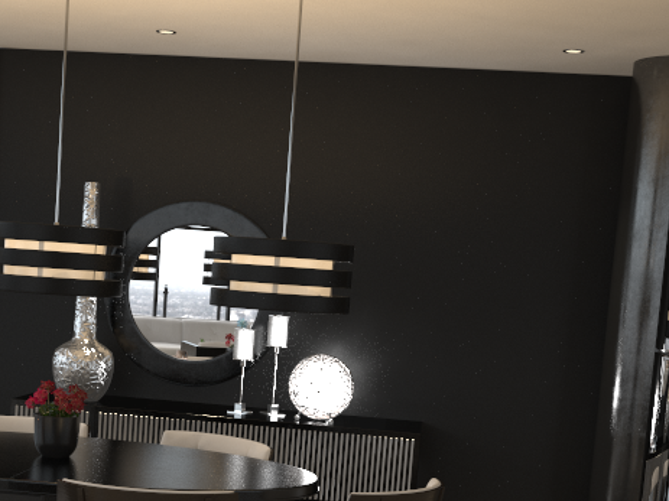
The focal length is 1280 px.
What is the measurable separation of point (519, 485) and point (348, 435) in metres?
1.16

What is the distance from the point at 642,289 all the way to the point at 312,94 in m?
2.13

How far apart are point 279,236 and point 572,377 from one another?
72.0 inches

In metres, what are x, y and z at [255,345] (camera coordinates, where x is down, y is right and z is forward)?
(0.55, -0.46, 7.32)

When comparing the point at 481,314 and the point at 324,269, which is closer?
the point at 324,269

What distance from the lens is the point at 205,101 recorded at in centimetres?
740

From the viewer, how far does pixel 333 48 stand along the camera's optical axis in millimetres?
6909

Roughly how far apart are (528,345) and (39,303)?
2833 mm

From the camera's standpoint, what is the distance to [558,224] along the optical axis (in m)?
7.23

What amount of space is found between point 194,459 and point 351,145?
2.70 metres

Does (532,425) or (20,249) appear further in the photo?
(532,425)

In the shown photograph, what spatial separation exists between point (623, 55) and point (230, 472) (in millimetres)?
3115

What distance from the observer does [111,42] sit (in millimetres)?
7121

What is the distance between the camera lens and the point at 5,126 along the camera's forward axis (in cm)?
749

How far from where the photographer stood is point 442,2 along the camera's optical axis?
18.5ft

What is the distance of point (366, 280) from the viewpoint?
24.0 ft

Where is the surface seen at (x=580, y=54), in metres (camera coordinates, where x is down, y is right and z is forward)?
(-0.96, 1.22, 6.67)

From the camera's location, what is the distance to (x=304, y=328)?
288 inches

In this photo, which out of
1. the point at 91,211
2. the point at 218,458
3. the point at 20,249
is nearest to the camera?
the point at 20,249

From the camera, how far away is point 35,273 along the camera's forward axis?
189 inches

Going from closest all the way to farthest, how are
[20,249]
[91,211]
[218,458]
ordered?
[20,249]
[218,458]
[91,211]

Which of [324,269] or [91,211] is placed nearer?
[324,269]

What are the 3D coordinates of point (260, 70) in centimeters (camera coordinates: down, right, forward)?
(-100, -42, 738)
